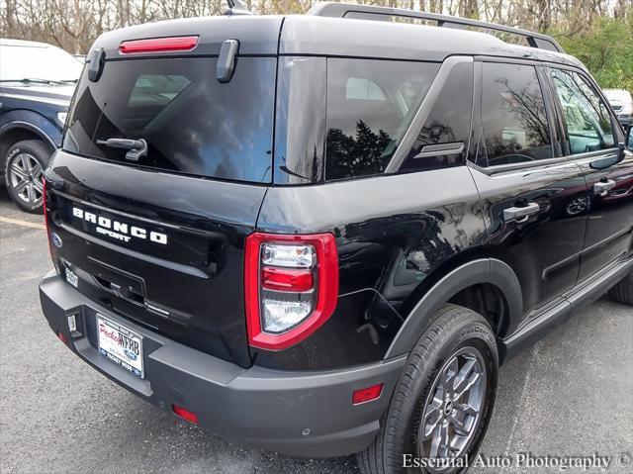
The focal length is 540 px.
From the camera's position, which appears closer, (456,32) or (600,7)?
(456,32)

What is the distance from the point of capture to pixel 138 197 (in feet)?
6.40

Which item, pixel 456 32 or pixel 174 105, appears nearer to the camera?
pixel 174 105

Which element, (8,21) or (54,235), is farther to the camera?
(8,21)

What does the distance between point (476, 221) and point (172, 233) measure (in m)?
1.18

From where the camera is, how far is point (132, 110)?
7.03ft

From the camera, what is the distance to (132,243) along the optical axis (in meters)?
2.01

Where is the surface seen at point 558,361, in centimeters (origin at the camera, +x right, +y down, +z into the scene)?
(152, 78, 338)

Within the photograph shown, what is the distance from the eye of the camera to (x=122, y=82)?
87.9 inches

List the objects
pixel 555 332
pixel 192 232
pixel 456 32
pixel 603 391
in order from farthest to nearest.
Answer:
pixel 555 332 > pixel 603 391 > pixel 456 32 > pixel 192 232

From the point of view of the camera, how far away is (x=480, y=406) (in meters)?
2.40

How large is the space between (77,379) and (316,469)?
1.54 metres

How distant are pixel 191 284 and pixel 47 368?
1.88 m

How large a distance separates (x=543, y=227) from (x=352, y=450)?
1425mm

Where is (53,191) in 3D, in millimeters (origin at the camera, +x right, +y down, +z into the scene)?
(-1187, -206, 2428)

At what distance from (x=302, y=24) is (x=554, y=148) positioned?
66.4 inches

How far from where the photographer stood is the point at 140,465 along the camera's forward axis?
2.41 meters

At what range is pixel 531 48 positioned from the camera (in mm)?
2807

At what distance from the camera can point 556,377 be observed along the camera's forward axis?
10.5 feet

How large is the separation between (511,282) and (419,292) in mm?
703

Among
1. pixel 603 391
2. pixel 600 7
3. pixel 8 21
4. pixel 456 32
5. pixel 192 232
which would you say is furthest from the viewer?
pixel 8 21

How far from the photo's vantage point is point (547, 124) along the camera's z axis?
2.78 m

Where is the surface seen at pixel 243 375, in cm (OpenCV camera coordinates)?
(-24, 46, 177)
